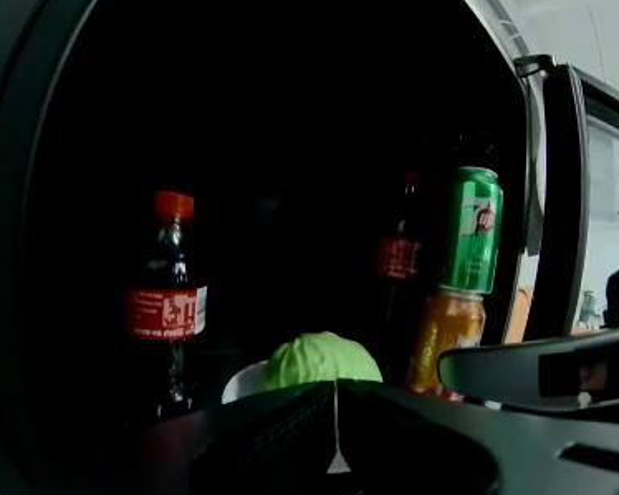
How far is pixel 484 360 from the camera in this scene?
0.10m

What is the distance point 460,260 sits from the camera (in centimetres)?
18.4

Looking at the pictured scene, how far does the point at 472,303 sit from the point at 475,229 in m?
0.06

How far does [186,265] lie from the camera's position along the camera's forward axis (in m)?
0.16

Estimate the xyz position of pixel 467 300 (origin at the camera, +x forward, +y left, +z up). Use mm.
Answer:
(183, -131, -45)

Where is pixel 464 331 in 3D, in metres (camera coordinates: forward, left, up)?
(0.180, -0.128, -0.071)

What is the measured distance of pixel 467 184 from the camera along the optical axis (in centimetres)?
18.3

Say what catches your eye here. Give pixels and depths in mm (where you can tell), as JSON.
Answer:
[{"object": "cabbage", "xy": [321, 363]}, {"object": "cola bottle", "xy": [167, 307], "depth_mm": 142}]

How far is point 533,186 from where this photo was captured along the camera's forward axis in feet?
0.66

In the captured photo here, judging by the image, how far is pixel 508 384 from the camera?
0.09m

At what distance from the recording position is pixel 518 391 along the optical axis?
8.9cm

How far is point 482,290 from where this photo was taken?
178 mm
